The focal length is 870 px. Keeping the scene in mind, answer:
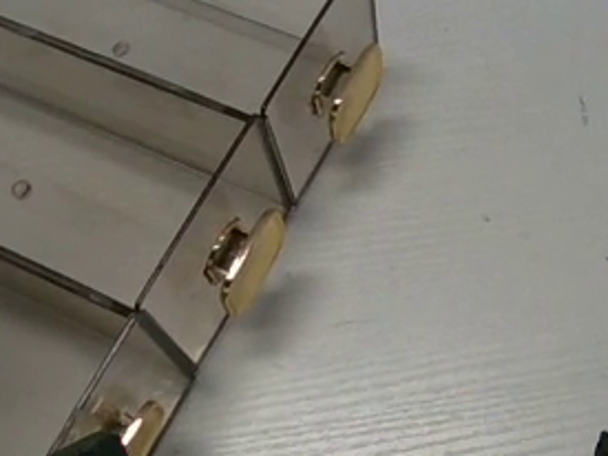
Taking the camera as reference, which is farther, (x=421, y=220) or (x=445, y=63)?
(x=445, y=63)

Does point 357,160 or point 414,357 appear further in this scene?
point 357,160

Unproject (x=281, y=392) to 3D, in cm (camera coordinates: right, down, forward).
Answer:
(-0.8, 6.3, 32.7)

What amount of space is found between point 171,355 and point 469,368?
110 millimetres

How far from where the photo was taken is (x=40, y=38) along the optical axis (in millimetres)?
351

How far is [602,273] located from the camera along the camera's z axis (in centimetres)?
32.9

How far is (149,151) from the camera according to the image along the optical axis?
0.385 meters

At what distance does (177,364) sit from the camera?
0.318 m

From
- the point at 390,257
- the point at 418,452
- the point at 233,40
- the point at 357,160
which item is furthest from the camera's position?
the point at 233,40

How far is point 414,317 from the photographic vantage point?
33.3 centimetres

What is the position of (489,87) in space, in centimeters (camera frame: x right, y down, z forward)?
(8.0, -5.9, 37.6)

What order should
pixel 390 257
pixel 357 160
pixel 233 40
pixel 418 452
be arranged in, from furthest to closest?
pixel 233 40
pixel 357 160
pixel 390 257
pixel 418 452

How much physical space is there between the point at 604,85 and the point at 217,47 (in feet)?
0.557

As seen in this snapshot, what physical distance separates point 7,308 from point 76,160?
70mm

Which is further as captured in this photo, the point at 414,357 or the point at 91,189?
the point at 91,189

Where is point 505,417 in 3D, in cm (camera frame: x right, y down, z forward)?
(7.4, 6.9, 30.9)

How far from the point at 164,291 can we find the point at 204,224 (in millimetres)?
27

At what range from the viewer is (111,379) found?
27.8cm

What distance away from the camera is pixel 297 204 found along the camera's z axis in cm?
36.3

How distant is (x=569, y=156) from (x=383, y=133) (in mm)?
78

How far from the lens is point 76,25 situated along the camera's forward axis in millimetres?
424

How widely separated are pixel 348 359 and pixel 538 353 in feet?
0.238

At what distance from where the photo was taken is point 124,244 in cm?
36.7
